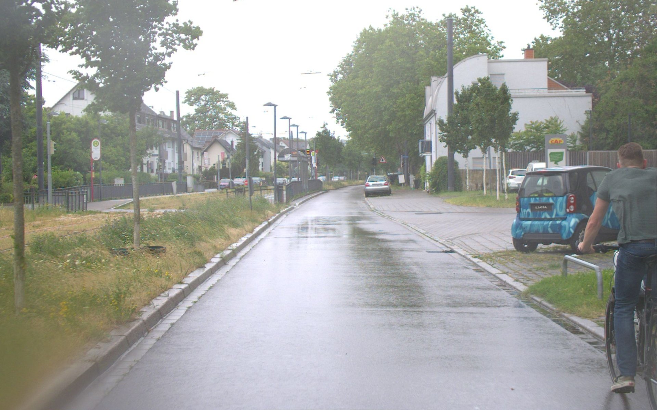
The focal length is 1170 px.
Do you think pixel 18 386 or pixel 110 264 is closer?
pixel 18 386

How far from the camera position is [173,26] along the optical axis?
706 inches

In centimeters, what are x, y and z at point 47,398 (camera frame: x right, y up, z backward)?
(-172, -121, -724)

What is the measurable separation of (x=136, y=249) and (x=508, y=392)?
10091 mm

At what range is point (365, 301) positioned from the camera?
13976mm

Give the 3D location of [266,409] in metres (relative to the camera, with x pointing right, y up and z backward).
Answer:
(-0.39, -1.34, -7.58)

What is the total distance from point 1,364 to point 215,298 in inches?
237

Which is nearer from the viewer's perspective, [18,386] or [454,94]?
[18,386]

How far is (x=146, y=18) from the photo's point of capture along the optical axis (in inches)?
682

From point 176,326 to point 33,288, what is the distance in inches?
55.3

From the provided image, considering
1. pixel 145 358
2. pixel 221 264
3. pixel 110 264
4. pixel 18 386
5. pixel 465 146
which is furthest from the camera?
pixel 465 146

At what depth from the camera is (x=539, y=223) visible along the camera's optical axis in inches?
825

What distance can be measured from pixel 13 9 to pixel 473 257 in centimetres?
1265

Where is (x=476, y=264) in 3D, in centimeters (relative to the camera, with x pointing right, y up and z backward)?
(245, -104, -1919)

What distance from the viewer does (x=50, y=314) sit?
11.0 metres

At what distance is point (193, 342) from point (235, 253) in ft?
30.0

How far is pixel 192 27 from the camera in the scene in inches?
678

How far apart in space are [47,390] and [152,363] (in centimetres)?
190

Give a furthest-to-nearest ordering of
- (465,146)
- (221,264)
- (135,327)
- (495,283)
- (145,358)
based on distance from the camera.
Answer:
(465,146) > (221,264) > (495,283) > (135,327) > (145,358)

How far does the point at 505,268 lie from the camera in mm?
18234

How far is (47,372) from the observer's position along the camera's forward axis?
7831 millimetres

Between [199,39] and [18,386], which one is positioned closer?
[18,386]

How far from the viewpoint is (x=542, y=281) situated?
16293 mm
